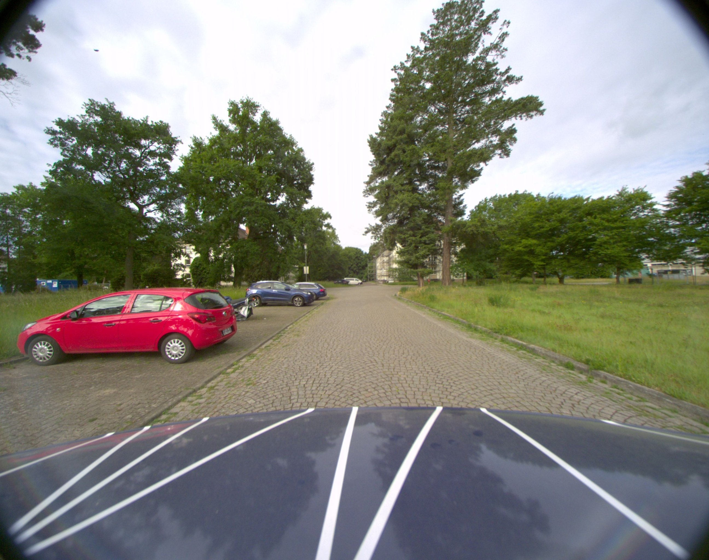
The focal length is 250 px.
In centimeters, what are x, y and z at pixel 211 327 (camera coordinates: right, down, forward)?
(-303, 93, 521)

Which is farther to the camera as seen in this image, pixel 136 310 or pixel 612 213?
pixel 612 213

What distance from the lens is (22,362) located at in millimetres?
4815

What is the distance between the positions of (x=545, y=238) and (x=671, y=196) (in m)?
10.5

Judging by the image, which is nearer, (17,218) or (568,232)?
(568,232)

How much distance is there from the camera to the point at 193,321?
16.3ft

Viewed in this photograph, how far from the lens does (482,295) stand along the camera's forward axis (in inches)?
581

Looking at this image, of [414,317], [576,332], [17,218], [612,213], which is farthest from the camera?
[17,218]

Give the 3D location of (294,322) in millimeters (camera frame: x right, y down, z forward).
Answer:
(-2488, 1613, 10116)

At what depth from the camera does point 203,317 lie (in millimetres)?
5140

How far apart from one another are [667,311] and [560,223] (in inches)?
913

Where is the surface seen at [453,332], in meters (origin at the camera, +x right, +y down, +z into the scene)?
(3.06, 1.57, 7.77)

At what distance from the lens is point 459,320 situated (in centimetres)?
922

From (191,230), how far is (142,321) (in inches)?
1032

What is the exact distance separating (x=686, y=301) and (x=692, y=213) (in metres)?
14.4

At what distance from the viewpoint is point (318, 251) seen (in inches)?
2846

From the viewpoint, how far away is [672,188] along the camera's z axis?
19.3 m

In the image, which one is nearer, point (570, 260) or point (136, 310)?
point (136, 310)

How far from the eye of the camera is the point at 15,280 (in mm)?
30758

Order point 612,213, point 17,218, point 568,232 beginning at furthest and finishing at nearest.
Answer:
point 17,218 > point 568,232 > point 612,213

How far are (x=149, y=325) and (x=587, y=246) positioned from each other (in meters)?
40.1

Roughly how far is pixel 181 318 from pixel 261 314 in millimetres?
7784

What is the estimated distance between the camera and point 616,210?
24.7 metres
